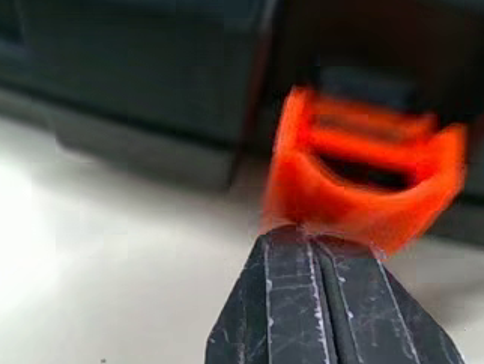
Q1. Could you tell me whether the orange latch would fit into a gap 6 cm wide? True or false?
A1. True

